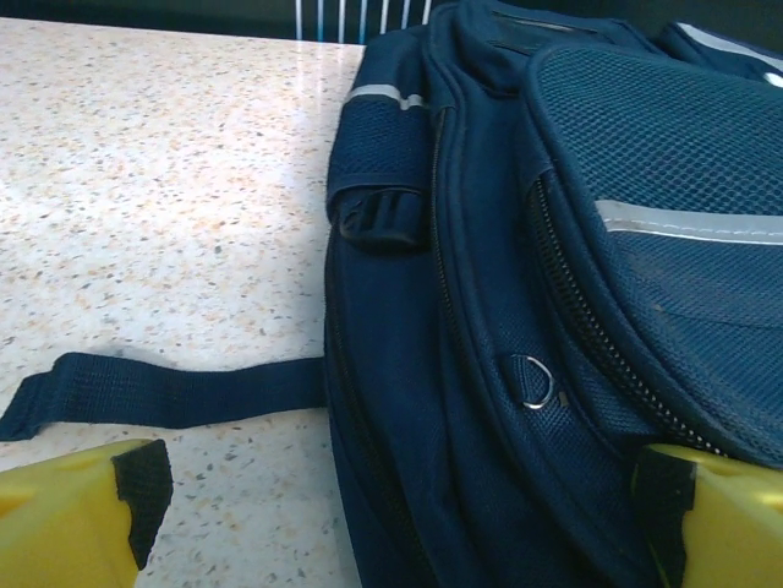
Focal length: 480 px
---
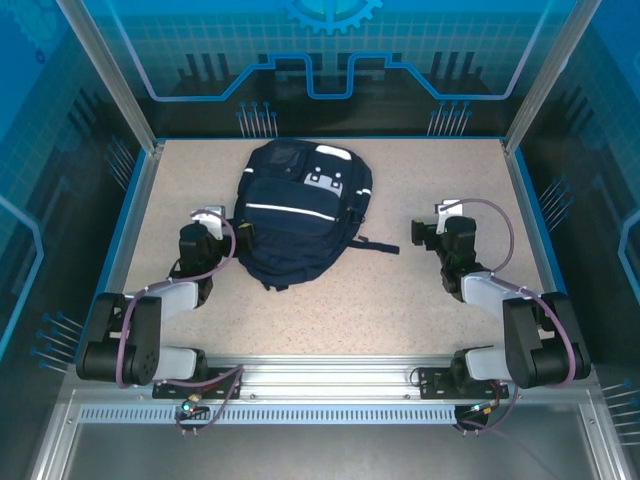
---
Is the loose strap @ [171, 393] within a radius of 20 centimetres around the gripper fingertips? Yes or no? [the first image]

Yes.

